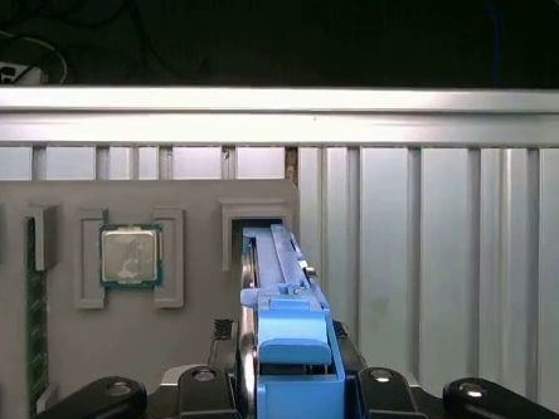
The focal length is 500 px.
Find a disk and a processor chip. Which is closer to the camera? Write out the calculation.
Disk: at (286, 322), depth ~ 12.7 cm
Processor chip: at (127, 256), depth ~ 29.4 cm
Comparison: 12.7 < 29.4
Answer: disk
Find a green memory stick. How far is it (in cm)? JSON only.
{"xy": [35, 303], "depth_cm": 29.0}
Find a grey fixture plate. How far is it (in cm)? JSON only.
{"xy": [186, 204], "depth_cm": 30.7}
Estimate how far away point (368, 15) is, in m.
1.15
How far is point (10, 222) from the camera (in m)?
0.30
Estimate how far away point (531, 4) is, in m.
1.17
